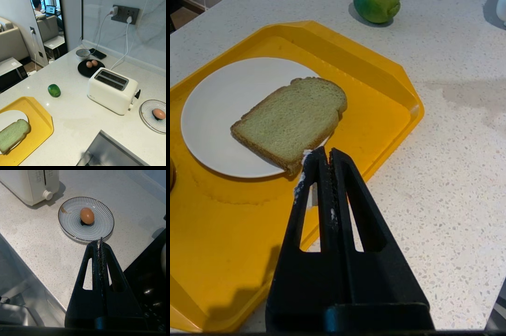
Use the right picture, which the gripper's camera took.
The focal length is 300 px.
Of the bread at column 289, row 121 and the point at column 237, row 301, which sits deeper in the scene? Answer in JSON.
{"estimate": "bread at column 289, row 121"}

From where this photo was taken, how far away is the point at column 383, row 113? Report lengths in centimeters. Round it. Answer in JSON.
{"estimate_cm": 43}

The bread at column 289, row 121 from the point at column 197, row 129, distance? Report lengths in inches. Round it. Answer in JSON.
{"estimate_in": 5}

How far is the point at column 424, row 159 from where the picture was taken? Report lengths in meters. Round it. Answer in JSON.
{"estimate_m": 0.39}

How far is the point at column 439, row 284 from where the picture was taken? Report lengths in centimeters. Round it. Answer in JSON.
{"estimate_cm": 31}

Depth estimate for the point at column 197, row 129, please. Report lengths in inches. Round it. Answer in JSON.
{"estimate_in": 15}

